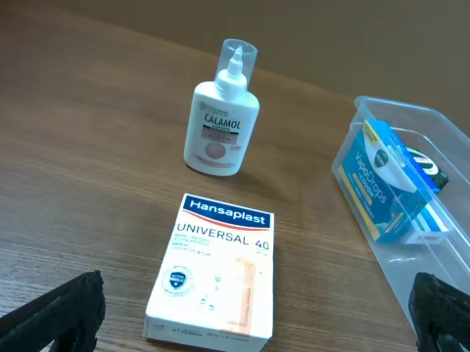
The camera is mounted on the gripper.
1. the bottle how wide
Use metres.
0.061 m
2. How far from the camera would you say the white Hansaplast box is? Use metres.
0.203 m
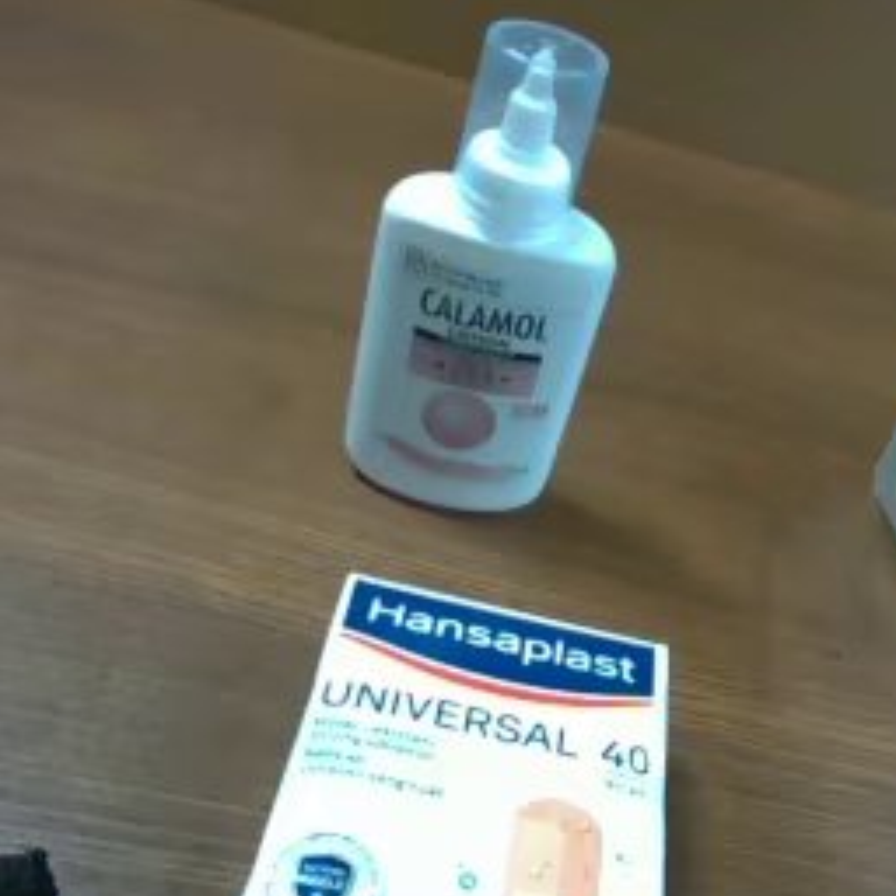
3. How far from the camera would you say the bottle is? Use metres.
0.287 m
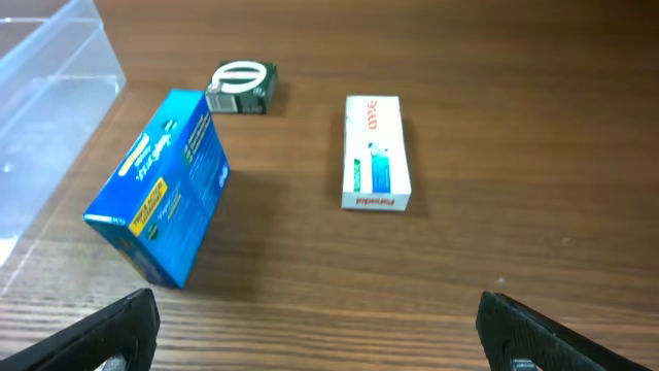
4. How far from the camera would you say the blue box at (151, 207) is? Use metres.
0.184 m
